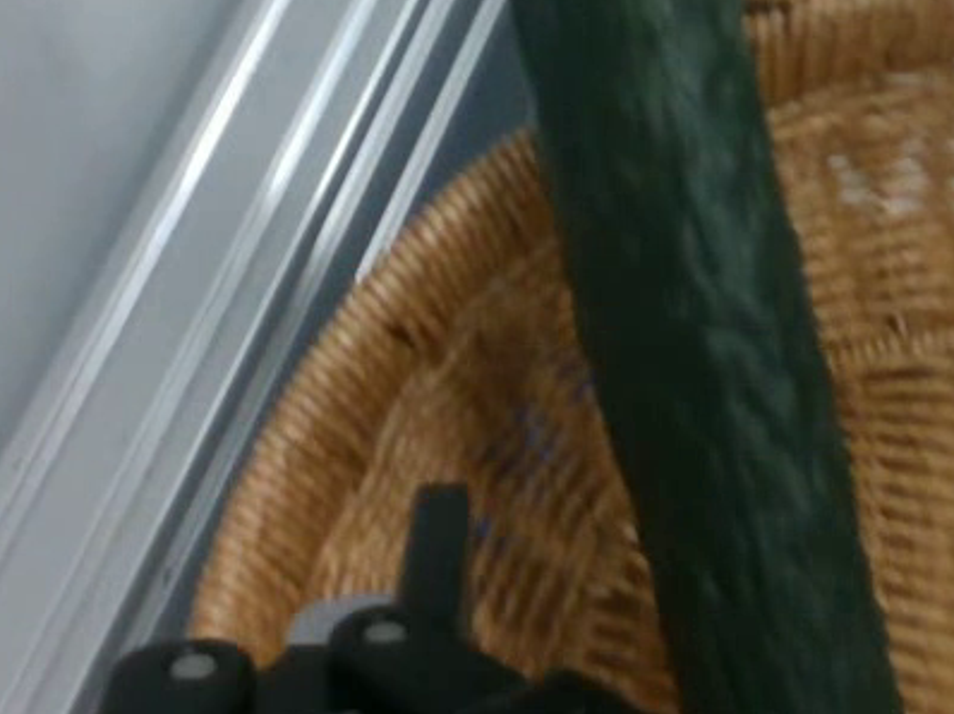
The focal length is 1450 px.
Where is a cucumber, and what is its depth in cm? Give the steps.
Location: (703, 295)
Edges: (566, 252), (782, 205)
Span in the image = sqrt((782 - 566)^2 + (252 - 205)^2) = 221 px
Actual span ≈ 3.3 cm
Distance = focal length * actual span / span in the image = 1450 * 3.3 / 221 = 21.7 cm
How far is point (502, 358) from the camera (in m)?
0.287
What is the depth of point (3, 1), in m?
0.354
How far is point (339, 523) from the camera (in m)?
0.275
